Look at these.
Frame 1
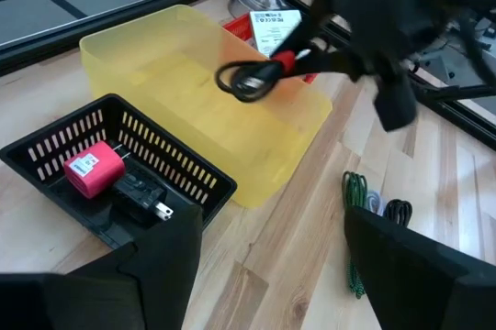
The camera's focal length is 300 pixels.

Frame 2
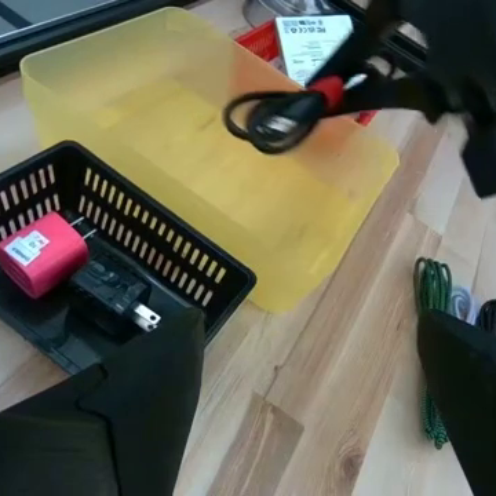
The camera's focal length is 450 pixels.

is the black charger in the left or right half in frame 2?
left
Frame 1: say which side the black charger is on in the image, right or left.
left
